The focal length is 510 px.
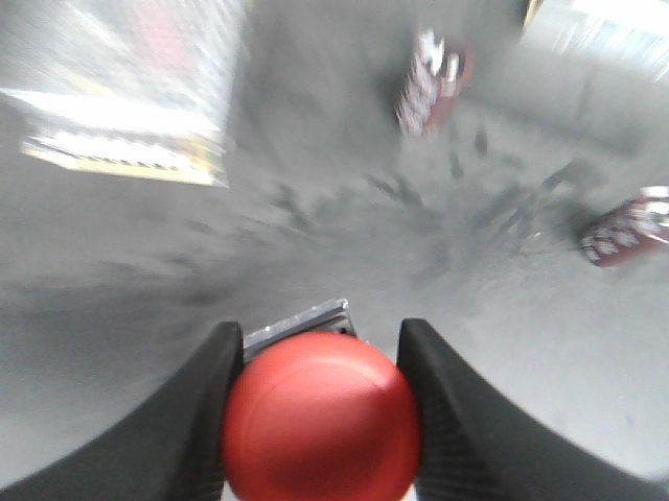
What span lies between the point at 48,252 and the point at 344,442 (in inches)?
10.71

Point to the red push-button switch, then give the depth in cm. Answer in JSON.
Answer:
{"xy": [322, 419], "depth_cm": 9.1}

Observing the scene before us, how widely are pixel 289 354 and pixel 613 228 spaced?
24.3 cm

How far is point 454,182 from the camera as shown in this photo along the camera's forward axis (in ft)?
1.099

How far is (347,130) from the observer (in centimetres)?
34.7

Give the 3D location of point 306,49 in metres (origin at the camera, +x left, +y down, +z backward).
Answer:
(0.012, -0.129, -0.373)

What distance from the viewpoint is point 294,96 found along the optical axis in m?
0.357

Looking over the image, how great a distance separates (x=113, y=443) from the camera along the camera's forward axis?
2.78 inches

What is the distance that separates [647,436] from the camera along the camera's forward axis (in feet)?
0.916

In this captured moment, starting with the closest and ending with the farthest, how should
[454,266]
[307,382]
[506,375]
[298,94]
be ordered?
1. [307,382]
2. [506,375]
3. [454,266]
4. [298,94]

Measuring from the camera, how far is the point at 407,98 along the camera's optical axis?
0.313 m

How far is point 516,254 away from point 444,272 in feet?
0.154

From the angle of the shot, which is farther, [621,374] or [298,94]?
[298,94]

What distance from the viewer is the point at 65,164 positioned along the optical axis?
12.88 inches

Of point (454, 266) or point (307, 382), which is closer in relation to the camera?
point (307, 382)

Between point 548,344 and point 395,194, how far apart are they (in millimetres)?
125

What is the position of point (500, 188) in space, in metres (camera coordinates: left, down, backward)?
(-0.114, -0.026, -0.335)

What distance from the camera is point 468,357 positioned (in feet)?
0.959
